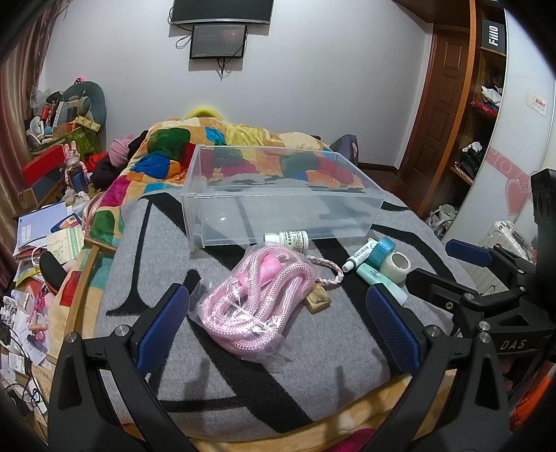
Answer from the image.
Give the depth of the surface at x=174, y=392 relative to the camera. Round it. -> 11 cm.
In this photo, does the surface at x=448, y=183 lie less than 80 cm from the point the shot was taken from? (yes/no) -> No.
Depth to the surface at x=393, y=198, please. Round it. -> 43 cm.
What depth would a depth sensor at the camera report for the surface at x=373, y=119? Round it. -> 186 cm.
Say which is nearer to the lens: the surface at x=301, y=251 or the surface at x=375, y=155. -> The surface at x=301, y=251.
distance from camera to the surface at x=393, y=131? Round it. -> 201 cm.
